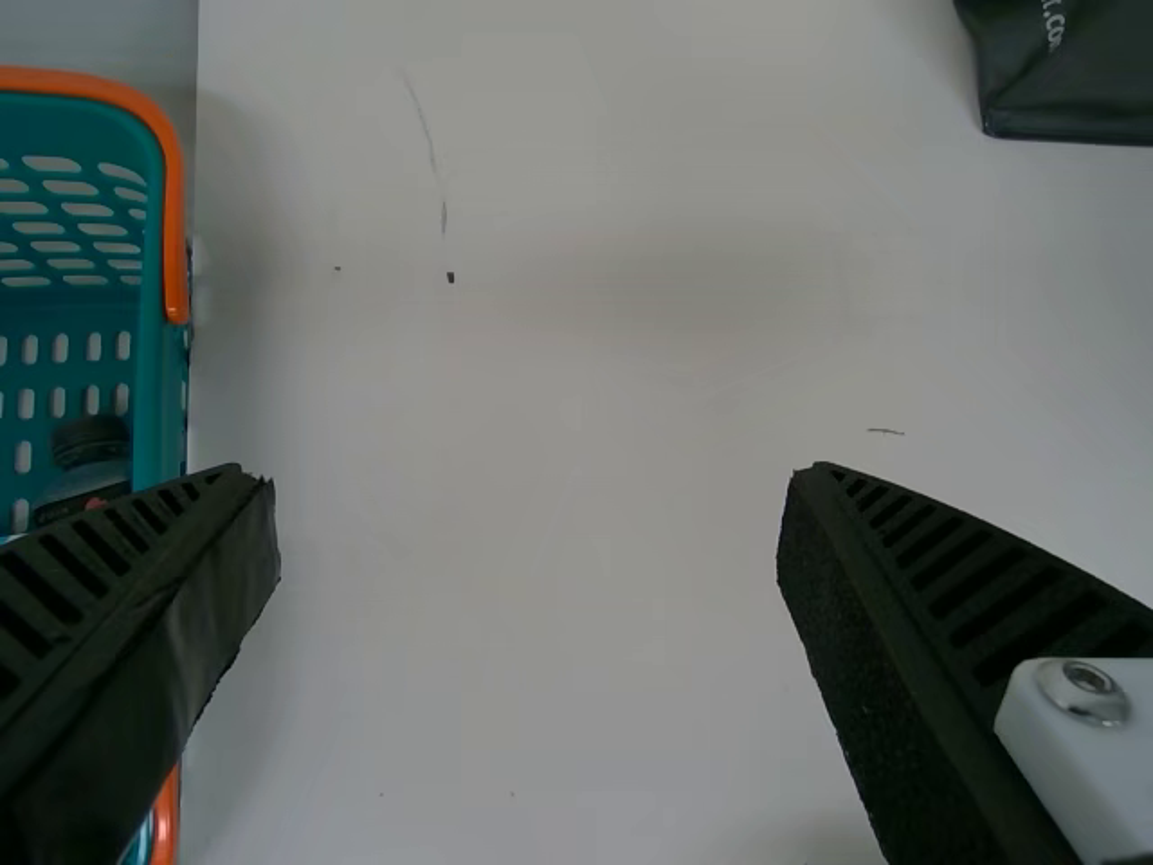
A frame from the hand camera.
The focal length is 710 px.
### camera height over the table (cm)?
35.2

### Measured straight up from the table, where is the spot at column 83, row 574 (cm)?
25.6

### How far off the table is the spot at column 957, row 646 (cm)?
28.1

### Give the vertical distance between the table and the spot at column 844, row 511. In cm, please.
26.1

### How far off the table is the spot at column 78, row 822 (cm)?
26.9

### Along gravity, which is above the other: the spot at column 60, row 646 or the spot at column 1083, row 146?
spot at column 60, row 646

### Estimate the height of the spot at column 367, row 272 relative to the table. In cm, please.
0.0

